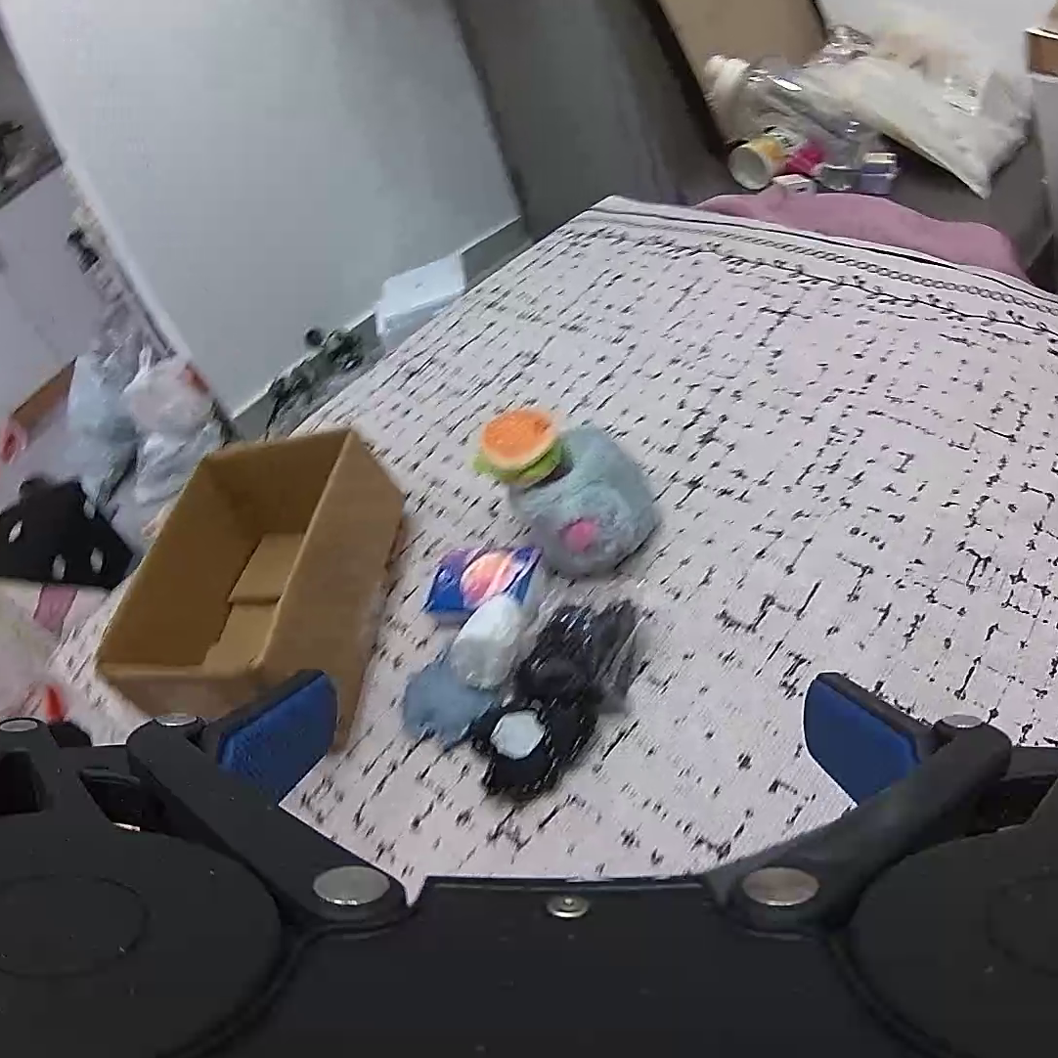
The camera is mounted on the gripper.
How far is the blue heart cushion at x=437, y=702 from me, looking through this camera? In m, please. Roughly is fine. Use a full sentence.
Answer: Looking through the camera, the blue heart cushion at x=437, y=702 is about 0.40 metres away.
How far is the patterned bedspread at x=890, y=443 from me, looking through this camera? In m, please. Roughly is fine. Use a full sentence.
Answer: Looking through the camera, the patterned bedspread at x=890, y=443 is about 0.46 metres away.
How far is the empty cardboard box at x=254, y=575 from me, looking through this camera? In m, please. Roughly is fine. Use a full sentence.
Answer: Looking through the camera, the empty cardboard box at x=254, y=575 is about 0.55 metres away.
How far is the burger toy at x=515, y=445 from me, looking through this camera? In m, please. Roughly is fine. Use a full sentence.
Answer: Looking through the camera, the burger toy at x=515, y=445 is about 0.44 metres away.
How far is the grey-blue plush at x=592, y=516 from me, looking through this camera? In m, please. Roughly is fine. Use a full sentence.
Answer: Looking through the camera, the grey-blue plush at x=592, y=516 is about 0.41 metres away.
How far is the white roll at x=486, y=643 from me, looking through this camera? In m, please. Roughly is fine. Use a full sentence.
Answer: Looking through the camera, the white roll at x=486, y=643 is about 0.38 metres away.
